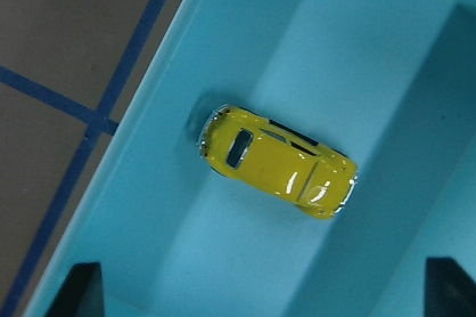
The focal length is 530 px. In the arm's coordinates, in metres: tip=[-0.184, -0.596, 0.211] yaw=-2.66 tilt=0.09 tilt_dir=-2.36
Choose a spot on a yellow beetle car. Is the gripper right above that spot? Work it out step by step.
Yellow beetle car: at (245, 146)
Going straight down, the gripper lands at: (214, 147)
Gap right in the image ≈ 0.019 m
Gap up in the image ≈ 0.001 m
Image right, in the arm's axes = (cos(yaw), sin(yaw)) = (cos(-2.66), sin(-2.66)) = (-0.886, -0.463)
Image up, in the arm's axes = (-sin(yaw), cos(yaw)) = (0.463, -0.886)
Move = gap right * image right + gap up * image up = 0.019 * (-0.886, -0.463) + 0.001 * (0.463, -0.886) = (-0.016, -0.010) m
New position = tip + move = (-0.184, -0.596) + (-0.016, -0.010) = (-0.200, -0.606) m
Distance to move = sqrt((-0.016)^2 + (-0.010)^2) = 0.019 m
Lined up (within 0.02 m)? 0.019 < 0.02, so yes
